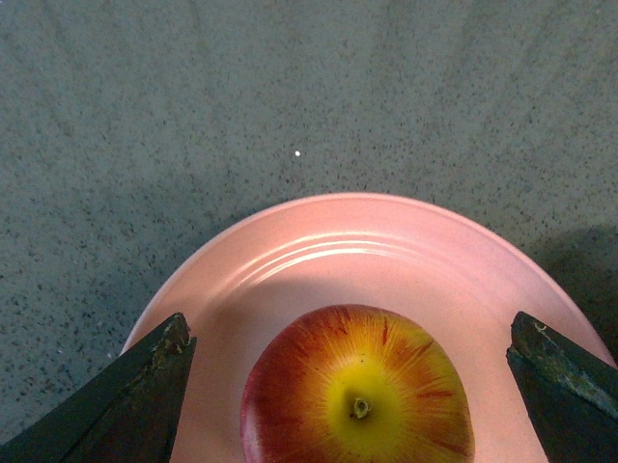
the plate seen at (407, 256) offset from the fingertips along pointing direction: 86 millimetres
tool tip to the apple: 22 millimetres
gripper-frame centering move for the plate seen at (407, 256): right: 41 millimetres; down: 36 millimetres
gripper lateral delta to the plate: right: 41 millimetres
